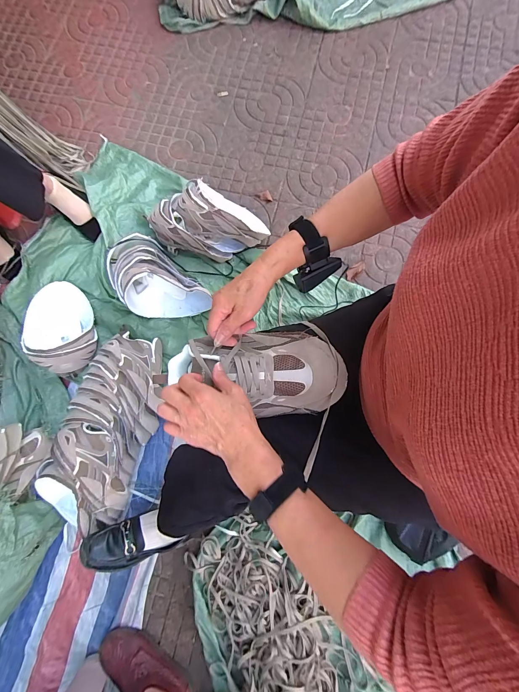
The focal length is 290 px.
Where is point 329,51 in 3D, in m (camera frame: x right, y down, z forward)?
(0.249, -1.042, 1.030)

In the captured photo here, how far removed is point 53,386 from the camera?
2.609 feet

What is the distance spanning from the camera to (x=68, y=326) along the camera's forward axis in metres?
0.815

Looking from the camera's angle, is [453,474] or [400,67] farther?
[400,67]

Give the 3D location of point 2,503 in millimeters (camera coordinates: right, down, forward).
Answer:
(-519, 318, 589)

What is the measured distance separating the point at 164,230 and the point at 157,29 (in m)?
0.862

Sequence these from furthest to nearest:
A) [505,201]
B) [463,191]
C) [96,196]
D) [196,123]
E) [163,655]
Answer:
[196,123] > [96,196] > [163,655] > [463,191] > [505,201]

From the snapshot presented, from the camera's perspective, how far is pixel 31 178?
0.702 metres

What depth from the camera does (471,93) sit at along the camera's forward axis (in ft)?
3.146

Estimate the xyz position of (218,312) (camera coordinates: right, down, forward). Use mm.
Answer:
(-57, -46, 404)

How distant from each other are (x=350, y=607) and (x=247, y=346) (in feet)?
1.043

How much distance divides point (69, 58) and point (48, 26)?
15.0 cm

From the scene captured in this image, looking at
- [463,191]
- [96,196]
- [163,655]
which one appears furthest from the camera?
[96,196]

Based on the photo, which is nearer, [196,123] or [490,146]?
[490,146]

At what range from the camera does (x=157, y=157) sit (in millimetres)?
971

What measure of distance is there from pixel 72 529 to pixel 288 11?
1765mm

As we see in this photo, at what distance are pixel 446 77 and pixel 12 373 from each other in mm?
1642

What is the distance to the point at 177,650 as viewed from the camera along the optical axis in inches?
27.15

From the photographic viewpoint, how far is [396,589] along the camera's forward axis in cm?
24.5

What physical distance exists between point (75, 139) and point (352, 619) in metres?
1.348

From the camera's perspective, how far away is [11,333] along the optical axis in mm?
796

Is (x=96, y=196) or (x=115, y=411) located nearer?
(x=115, y=411)

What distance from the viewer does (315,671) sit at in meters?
0.644
